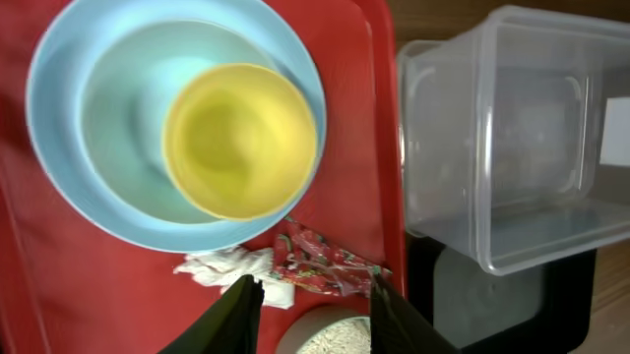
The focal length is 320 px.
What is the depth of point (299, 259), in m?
0.256
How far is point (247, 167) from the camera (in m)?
0.233
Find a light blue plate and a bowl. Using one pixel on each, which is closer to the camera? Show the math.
Light blue plate: at (94, 23), depth: about 18.8 cm
Bowl: at (241, 134), depth: about 23.6 cm
Comparison: 18.8 < 23.6
Closer to the camera: light blue plate
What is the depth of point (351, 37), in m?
0.271
